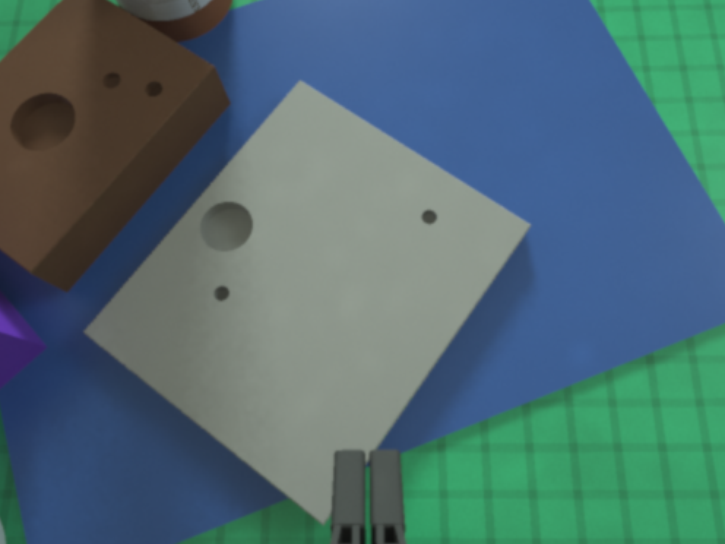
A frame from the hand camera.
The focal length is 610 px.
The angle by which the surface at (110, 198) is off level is 89°.
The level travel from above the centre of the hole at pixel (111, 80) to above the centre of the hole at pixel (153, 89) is 1.8 cm.
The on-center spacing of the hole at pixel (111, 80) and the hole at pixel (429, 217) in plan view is 13.9 cm.
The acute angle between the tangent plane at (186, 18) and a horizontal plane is 89°.
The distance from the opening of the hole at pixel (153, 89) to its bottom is 0.4 cm.
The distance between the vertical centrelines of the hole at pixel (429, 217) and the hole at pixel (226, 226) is 8.2 cm.
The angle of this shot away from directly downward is 17°.
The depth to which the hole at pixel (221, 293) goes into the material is 0.5 cm.
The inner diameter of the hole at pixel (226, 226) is 2.2 cm.
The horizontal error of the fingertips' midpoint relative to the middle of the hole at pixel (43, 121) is 18.4 cm.
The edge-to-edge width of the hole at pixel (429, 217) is 0.6 cm.
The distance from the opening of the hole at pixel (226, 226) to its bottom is 0.7 cm.
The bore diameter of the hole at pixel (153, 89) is 0.7 cm.
